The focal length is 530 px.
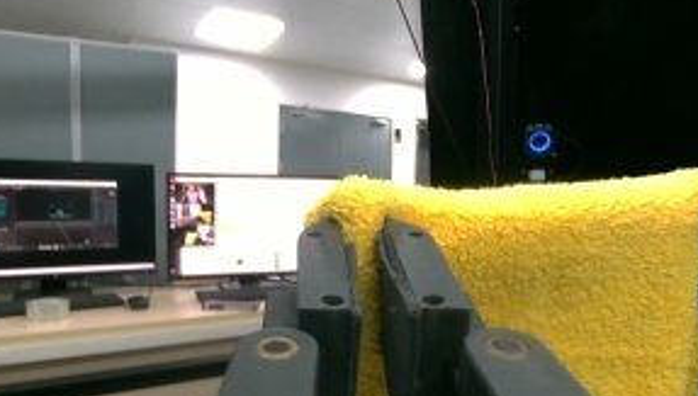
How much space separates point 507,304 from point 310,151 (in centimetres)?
528.8

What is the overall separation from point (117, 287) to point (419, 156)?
4.808m

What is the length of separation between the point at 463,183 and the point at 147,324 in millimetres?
934

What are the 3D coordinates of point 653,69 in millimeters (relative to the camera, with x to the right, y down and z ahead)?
(709, -299, 1315)

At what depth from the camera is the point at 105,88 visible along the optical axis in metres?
1.803

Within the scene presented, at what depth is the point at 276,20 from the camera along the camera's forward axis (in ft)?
14.221

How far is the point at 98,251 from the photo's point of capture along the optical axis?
1.592m

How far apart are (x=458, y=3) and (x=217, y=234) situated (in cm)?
101.8

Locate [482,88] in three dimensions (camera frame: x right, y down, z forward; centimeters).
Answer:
(36.9, -30.3, 153.3)

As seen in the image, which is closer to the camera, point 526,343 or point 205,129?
point 526,343

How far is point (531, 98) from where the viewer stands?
1.535 m

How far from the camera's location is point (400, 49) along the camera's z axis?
205.50 inches

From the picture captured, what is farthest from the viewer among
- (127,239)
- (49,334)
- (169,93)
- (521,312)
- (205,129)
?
(205,129)

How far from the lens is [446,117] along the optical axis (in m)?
1.486

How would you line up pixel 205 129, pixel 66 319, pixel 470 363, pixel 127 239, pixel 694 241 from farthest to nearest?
pixel 205 129, pixel 127 239, pixel 66 319, pixel 694 241, pixel 470 363

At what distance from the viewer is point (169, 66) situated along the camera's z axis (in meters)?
1.912

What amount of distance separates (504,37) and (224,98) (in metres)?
3.687

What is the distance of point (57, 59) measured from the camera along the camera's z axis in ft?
5.668

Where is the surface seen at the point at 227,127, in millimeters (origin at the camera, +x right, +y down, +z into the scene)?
(-1118, -641, 4815)

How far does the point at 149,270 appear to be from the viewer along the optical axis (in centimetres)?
167.8

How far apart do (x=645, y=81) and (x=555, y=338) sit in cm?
140.3

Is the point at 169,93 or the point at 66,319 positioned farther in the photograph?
the point at 169,93

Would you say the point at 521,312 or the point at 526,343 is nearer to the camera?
the point at 526,343
